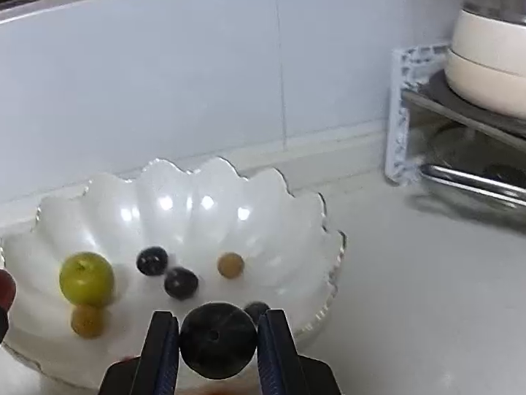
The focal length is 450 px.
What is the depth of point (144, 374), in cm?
9.3
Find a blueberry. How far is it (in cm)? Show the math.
Location: (217, 338)
Edges: (218, 303), (218, 379)
Size in pixels = 379 - 303 = 76 px
True size ≈ 2.2 cm
Distance = focal length · true size / size in pixels = 450 · 2.2 / 76 = 13.0 cm
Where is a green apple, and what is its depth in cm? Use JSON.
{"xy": [87, 275], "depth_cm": 35.5}
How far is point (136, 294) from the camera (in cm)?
38.8
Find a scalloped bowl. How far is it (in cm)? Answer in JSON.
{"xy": [204, 212], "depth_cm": 44.9}
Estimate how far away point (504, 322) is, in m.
0.316
